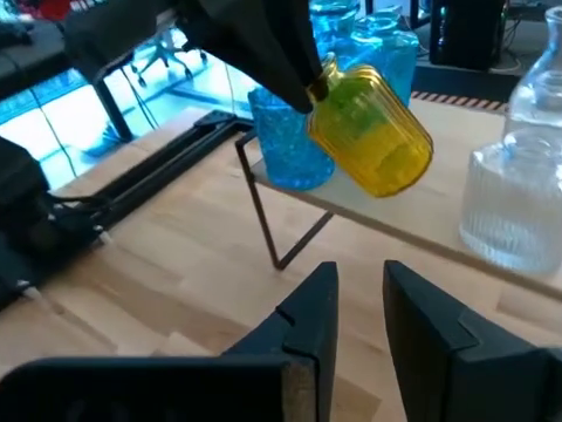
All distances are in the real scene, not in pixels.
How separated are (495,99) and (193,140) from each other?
220.6 centimetres

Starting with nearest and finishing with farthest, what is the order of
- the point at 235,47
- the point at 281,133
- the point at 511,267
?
the point at 235,47, the point at 511,267, the point at 281,133

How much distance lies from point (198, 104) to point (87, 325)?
8.886 ft

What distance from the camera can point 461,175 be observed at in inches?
12.26

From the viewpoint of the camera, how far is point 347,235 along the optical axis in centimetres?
48.9

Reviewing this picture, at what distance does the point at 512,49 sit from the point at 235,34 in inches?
126.43

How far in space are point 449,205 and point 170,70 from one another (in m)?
3.767

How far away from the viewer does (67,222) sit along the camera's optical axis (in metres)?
0.560

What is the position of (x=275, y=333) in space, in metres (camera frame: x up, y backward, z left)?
(-0.021, -0.066, 0.001)

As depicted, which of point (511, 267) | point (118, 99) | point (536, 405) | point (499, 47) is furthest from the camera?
point (118, 99)

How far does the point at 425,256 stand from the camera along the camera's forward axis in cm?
43.7

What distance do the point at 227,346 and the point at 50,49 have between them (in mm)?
791

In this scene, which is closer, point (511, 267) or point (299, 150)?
point (511, 267)

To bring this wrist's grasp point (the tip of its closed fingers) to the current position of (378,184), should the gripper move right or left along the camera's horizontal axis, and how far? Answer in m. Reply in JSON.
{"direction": "right", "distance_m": 0.044}

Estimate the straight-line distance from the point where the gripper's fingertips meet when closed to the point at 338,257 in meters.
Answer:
0.361

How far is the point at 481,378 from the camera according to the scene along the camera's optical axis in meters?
0.048

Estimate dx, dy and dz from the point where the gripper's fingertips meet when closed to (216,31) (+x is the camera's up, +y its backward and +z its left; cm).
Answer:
(10.7, -8.3, 5.4)

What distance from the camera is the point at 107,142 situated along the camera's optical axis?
279.0 centimetres

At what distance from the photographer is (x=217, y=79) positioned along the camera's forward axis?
3.299 m

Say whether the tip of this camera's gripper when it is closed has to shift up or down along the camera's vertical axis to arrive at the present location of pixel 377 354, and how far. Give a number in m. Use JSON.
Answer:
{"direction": "down", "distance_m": 0.121}

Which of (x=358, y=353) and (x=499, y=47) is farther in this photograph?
(x=499, y=47)

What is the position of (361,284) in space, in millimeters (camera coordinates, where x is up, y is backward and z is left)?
(-84, -428, -92)

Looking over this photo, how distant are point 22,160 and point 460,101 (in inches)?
94.72

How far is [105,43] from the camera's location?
164 mm

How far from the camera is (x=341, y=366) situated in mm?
362

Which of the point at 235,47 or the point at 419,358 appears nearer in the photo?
the point at 419,358

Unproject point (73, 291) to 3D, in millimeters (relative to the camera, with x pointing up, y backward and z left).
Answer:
(-102, -512, 262)
